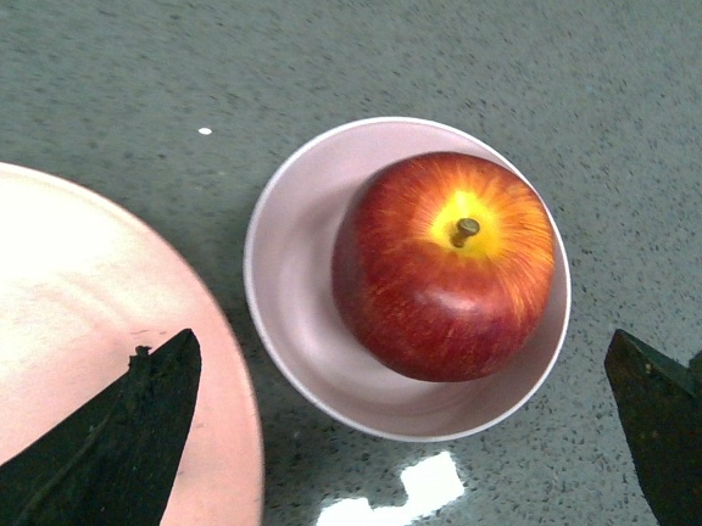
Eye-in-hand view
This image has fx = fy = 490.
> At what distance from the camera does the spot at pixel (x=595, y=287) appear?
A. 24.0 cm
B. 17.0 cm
A
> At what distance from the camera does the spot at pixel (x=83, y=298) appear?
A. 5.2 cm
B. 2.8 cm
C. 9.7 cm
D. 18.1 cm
D
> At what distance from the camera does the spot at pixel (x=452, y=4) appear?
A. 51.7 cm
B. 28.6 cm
B
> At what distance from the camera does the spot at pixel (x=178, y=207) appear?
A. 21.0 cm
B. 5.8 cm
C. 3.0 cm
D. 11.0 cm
A
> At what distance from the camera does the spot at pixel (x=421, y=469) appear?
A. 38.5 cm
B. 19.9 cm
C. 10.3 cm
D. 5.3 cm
B
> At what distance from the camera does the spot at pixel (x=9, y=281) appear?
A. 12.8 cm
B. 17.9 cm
B
